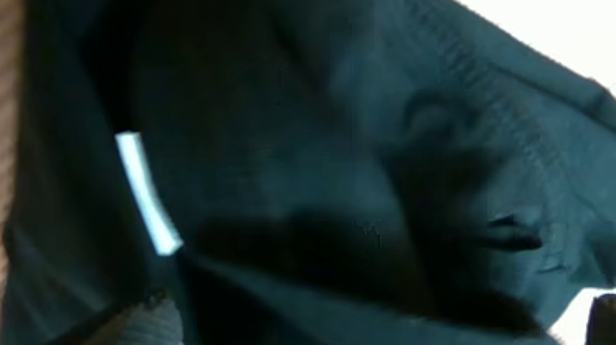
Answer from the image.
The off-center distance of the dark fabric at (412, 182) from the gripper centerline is 0.9 centimetres right.
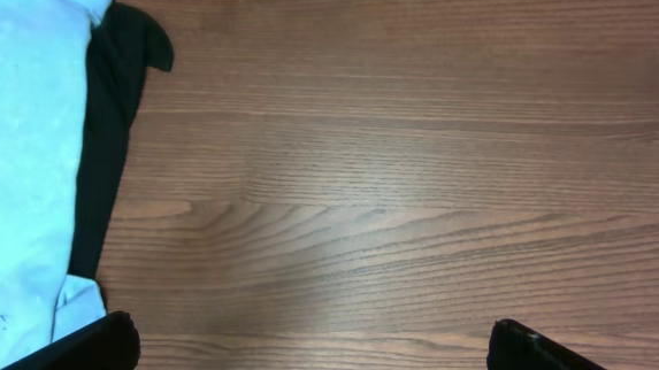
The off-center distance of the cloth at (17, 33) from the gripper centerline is 26.6 centimetres left.
